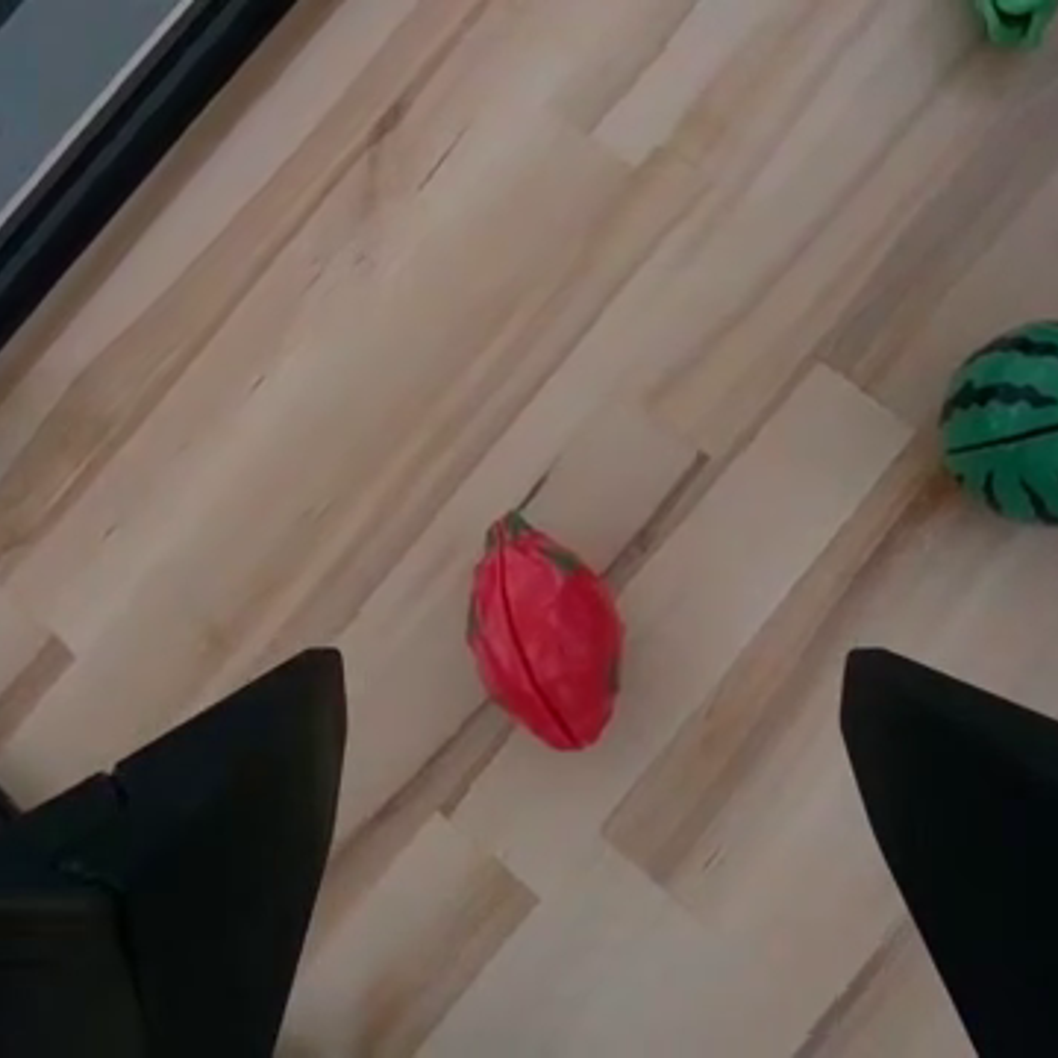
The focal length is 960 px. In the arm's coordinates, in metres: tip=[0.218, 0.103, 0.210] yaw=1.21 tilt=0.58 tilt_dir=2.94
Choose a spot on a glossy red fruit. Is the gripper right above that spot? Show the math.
Glossy red fruit: at (545, 618)
Where the gripper would land: (617, 735)
Gap right in the picture ≈ -0.022 m
Gap up in the picture ≈ 0.035 m
Picture right, in the arm's axes = (cos(yaw), sin(yaw)) = (cos(1.21), sin(1.21)) = (0.353, 0.936)
Picture up, in the arm's axes = (-sin(yaw), cos(yaw)) = (-0.936, 0.353)
Move = gap right × picture right + gap up × picture up = -0.022 × (0.353, 0.936) + 0.035 × (-0.936, 0.353) = (-0.041, -0.008) m
New position = tip + move = (0.218, 0.103) + (-0.041, -0.008) = (0.177, 0.095) m
Distance to move = √((-0.041)² + (-0.008)²) = 0.042 m
Lined up (within 0.02 m)? 0.042 ≥ 0.02, so no
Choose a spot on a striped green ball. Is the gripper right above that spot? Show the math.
Striped green ball: at (1053, 412)
Where the gripper would land: (617, 735)
Gap right in the picture ≈ 0.127 m
Gap up in the picture ≈ 0.089 m
Picture right, in the arm's axes = (cos(yaw), sin(yaw)) = (cos(1.21), sin(1.21)) = (0.353, 0.936)
Picture up, in the arm's axes = (-sin(yaw), cos(yaw)) = (-0.936, 0.353)
Move = gap right × picture right + gap up × picture up = 0.127 × (0.353, 0.936) + 0.089 × (-0.936, 0.353) = (-0.038, 0.150) m
New position = tip + move = (0.218, 0.103) + (-0.038, 0.150) = (0.180, 0.253) m
Distance to move = √((-0.038)² + 0.150²) = 0.155 m
Lined up (within 0.02 m)? 0.155 ≥ 0.02, so no
